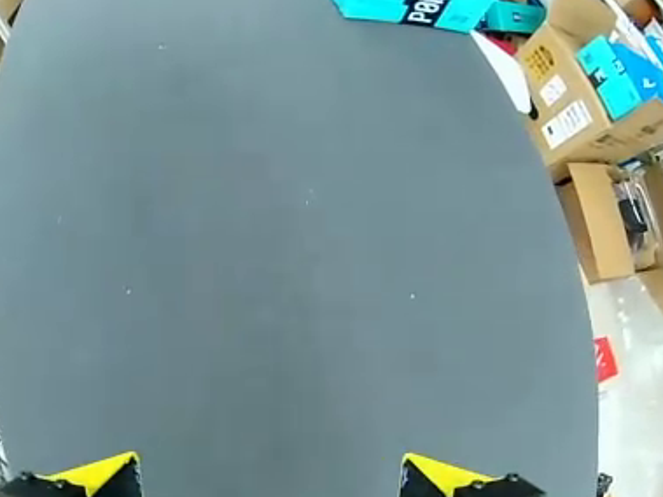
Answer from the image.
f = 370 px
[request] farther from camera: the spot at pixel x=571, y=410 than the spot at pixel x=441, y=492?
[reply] Yes.
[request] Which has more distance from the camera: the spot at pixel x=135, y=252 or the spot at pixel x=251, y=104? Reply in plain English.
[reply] Between the spot at pixel x=251, y=104 and the spot at pixel x=135, y=252, the object deeper in the scene is the spot at pixel x=251, y=104.
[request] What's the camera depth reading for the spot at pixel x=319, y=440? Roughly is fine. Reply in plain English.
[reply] From where the picture was taken, the spot at pixel x=319, y=440 is about 282 millimetres away.
